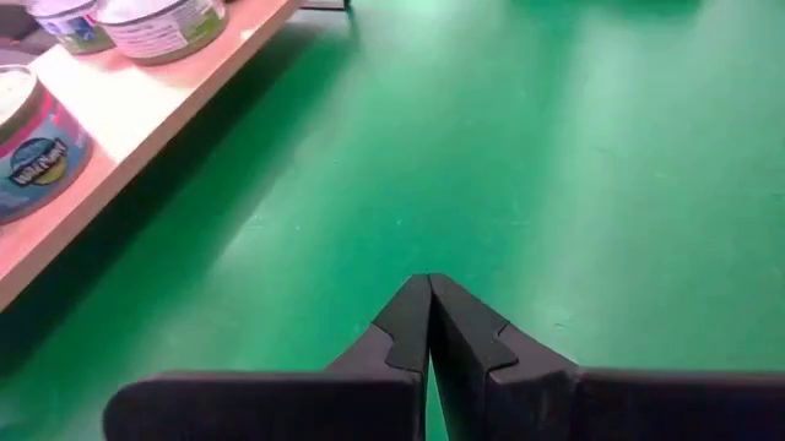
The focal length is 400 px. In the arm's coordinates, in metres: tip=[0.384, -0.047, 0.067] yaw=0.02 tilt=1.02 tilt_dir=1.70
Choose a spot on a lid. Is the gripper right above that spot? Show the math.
Lid: at (20, 86)
Spot straight below the gripper: (452, 373)
Gap right in the image ≈ -0.205 m
Gap up in the image ≈ 0.131 m
Image right, in the arm's axes = (cos(yaw), sin(yaw)) = (cos(0.02), sin(0.02)) = (1.000, 0.020)
Image up, in the arm's axes = (-sin(yaw), cos(yaw)) = (-0.020, 1.000)
Move = gap right × image right + gap up × image up = -0.205 × (1.000, 0.020) + 0.131 × (-0.020, 1.000) = (-0.208, 0.127) m
Goal = tip + move = (0.384, -0.047) + (-0.208, 0.127) = (0.176, 0.080) m
Distance to move = √((-0.208)² + 0.127²) = 0.244 m
Lined up (within 0.02 m)? 0.244 ≥ 0.02, so no
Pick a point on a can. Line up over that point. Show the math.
Can: at (160, 30)
Spot straight below the gripper: (452, 373)
Gap right in the image ≈ -0.169 m
Gap up in the image ≈ 0.211 m
Image right, in the arm's axes = (cos(yaw), sin(yaw)) = (cos(0.02), sin(0.02)) = (1.000, 0.020)
Image up, in the arm's axes = (-sin(yaw), cos(yaw)) = (-0.020, 1.000)
Move = gap right × image right + gap up × image up = -0.169 × (1.000, 0.020) + 0.211 × (-0.020, 1.000) = (-0.173, 0.208) m
Goal = tip + move = (0.384, -0.047) + (-0.173, 0.208) = (0.211, 0.161) m
Distance to move = √((-0.173)² + 0.208²) = 0.271 m
Lined up already (within 0.02 m)? 0.271 ≥ 0.02, so no
